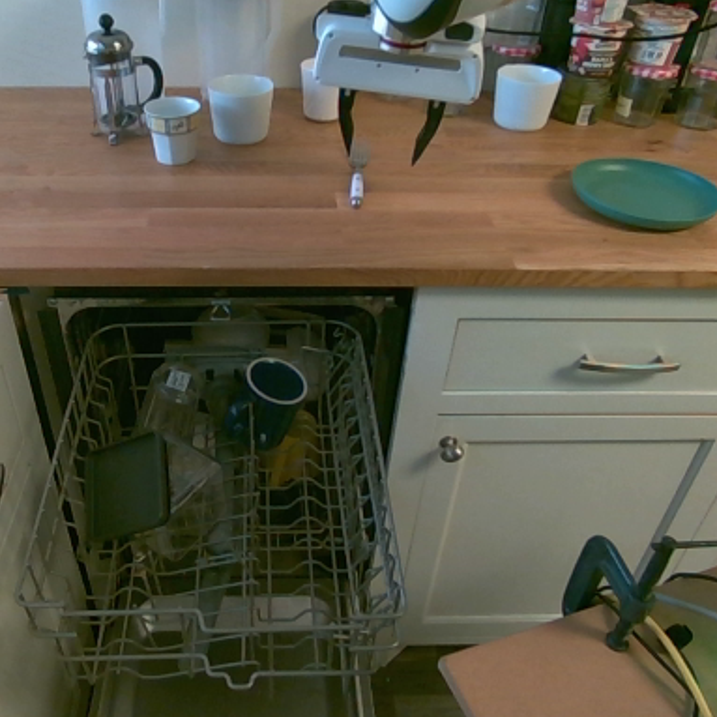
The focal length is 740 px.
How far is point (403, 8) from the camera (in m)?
0.678
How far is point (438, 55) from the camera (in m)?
0.851
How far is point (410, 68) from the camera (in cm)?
86.6
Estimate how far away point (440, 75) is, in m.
0.865
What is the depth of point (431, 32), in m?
0.691
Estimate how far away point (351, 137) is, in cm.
95.5
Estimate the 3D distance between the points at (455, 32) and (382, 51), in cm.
8.7
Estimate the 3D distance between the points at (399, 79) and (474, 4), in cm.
19.1
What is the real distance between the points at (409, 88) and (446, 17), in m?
0.209
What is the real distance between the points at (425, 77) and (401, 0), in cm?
20.7
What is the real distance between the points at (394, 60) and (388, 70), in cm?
1.2
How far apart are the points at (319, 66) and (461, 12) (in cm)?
23.3
